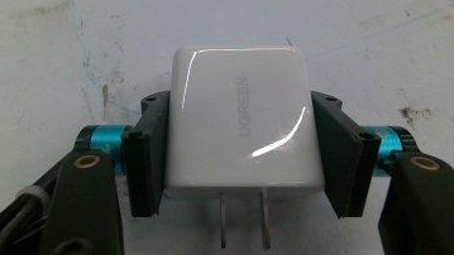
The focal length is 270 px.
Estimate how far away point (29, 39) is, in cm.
13.0
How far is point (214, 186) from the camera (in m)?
0.068
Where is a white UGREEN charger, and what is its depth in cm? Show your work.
Location: (244, 150)
Endpoints: (170, 122), (314, 122)
Size in the image = 314 − 170 = 144 px
Actual size ≈ 4.0 cm
Distance = focal length × actual size / size in the image = 270 × 4.0 / 144 = 7.5 cm
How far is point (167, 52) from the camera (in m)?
0.126
